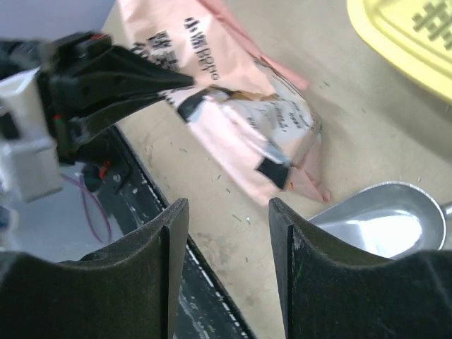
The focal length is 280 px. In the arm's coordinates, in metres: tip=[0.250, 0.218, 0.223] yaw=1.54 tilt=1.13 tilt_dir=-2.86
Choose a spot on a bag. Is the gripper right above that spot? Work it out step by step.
Bag: at (233, 106)
Spot straight below the gripper: (264, 204)
Error right in the image ≈ -0.021 m
Error up in the image ≈ 0.071 m
Image right, in the arm's axes = (cos(yaw), sin(yaw)) = (cos(1.54), sin(1.54)) = (0.031, 1.000)
Image up, in the arm's axes = (-sin(yaw), cos(yaw)) = (-1.000, 0.031)
Move = error right · image right + error up · image up = -0.021 · (0.031, 1.000) + 0.071 · (-1.000, 0.031) = (-0.072, -0.019) m
Target = tip + move = (0.250, 0.218) + (-0.072, -0.019) = (0.178, 0.199) m
Distance to move = √((-0.072)² + (-0.019)²) = 0.074 m
Lined up (within 0.02 m)? 0.074 ≥ 0.02, so no
